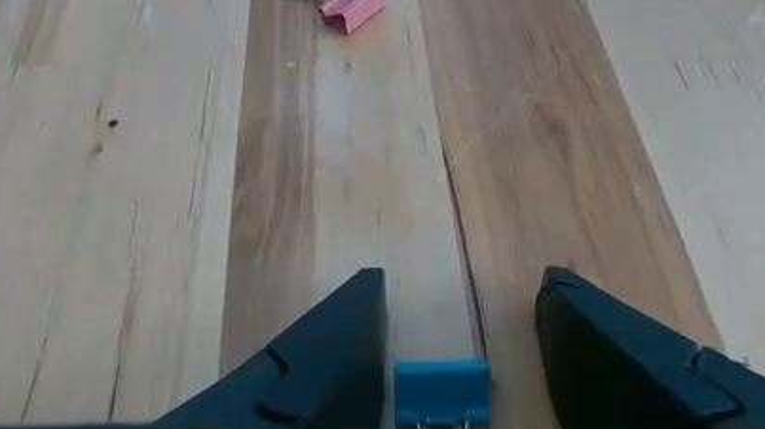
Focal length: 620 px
- Please give the horizontal and the vertical move that line up the jaws with the pink clip at <352, 6>.
- 2.7 centimeters left / 4.4 centimeters up
- Please estimate how far the pink clip at <352, 6> lies ahead of the gripper tips along its pointing axis.
- about 7.1 centimeters
